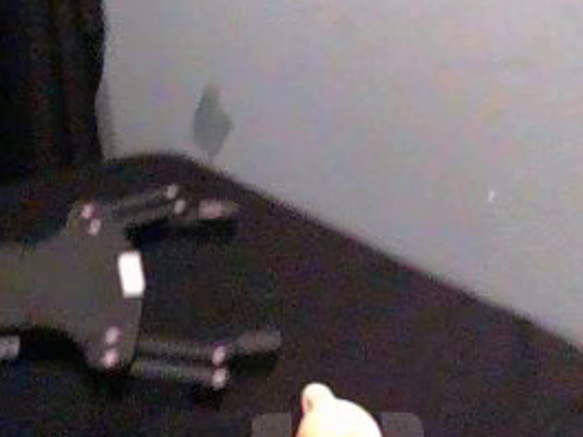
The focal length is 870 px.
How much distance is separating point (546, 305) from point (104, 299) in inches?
12.83

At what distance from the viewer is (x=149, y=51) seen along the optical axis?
0.880m

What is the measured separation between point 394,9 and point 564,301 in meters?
0.227

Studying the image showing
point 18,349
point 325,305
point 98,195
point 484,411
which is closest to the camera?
point 18,349

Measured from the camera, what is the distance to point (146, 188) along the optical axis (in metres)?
0.806

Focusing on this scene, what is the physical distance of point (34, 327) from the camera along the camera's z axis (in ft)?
1.108

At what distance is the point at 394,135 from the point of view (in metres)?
0.636

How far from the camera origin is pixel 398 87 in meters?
0.617

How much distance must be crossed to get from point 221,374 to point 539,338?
0.283 meters

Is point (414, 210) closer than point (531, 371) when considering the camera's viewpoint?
No

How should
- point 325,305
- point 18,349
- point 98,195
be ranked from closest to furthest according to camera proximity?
1. point 18,349
2. point 325,305
3. point 98,195

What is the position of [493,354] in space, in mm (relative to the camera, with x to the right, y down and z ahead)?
(124, 83, 538)

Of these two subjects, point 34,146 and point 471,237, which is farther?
point 34,146

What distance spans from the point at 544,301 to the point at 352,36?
0.769 ft

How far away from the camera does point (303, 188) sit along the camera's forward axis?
29.12 inches

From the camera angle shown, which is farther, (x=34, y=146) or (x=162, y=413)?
(x=34, y=146)

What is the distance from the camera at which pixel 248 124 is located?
77.9 centimetres

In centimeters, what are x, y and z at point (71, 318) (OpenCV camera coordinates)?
(-8.5, 3.9, 34.0)

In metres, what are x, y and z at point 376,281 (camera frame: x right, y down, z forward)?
(0.061, 0.044, 0.629)

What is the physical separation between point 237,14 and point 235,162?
0.142m

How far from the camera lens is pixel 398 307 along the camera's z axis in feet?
1.941

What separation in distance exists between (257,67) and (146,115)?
0.220m

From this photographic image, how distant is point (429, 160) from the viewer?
2.014ft
